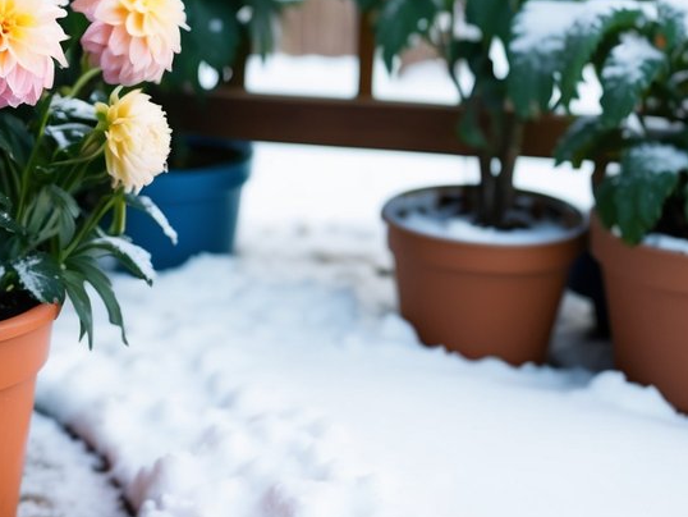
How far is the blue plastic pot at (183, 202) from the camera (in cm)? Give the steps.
Edges: (177, 135), (177, 266)
Physical size ≈ 22.8 cm
Apparent size = 266 - 135 = 131 px
Focal length ≈ 1570 px
Depth = focal length × physical size / apparent size = 1570 × 22.8 / 131 = 273.3 cm
